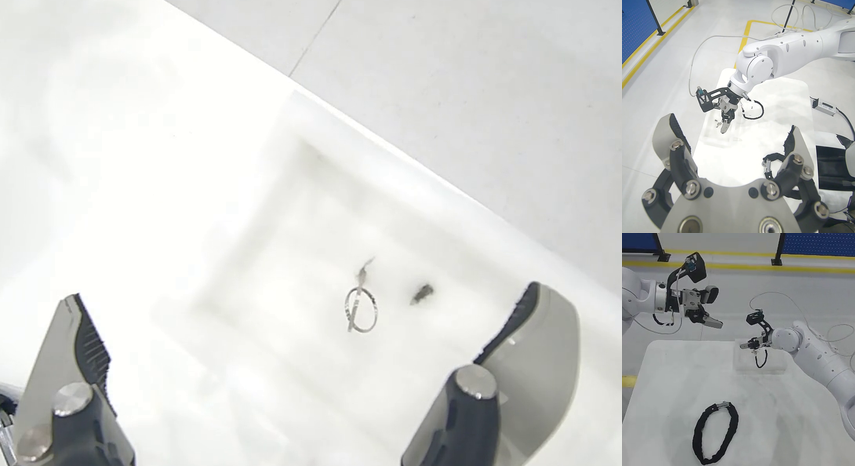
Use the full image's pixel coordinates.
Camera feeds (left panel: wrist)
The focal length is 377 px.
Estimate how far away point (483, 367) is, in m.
0.079
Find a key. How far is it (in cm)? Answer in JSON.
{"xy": [362, 298], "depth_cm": 23.1}
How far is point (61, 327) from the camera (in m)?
0.100
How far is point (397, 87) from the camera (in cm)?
82.7
